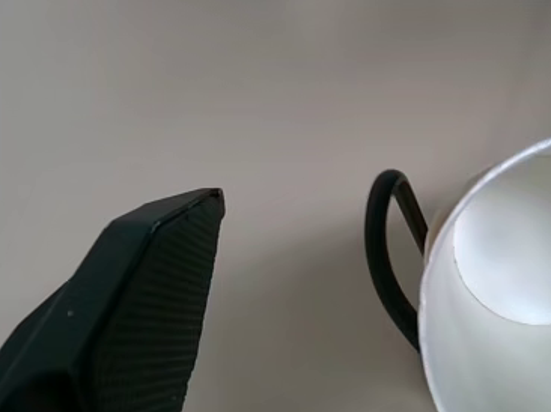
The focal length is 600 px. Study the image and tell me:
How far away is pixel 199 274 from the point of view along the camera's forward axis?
0.309 feet

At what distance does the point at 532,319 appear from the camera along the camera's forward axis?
22.4 cm

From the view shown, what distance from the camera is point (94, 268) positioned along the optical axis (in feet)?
0.239

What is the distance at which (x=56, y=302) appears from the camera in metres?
0.068

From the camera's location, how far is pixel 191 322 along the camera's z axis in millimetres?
91

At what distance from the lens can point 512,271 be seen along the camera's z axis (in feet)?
0.762
